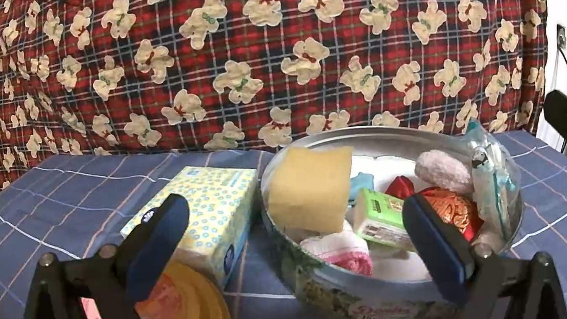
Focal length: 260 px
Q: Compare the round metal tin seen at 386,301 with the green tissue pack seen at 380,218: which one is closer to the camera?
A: the round metal tin
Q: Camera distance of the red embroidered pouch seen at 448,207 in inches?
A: 7.8in
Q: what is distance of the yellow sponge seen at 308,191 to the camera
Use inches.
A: 6.8in
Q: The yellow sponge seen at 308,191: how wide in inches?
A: 2.3in
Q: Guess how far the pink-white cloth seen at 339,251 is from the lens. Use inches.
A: 6.1in
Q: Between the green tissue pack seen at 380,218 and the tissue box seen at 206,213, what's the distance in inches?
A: 5.5in
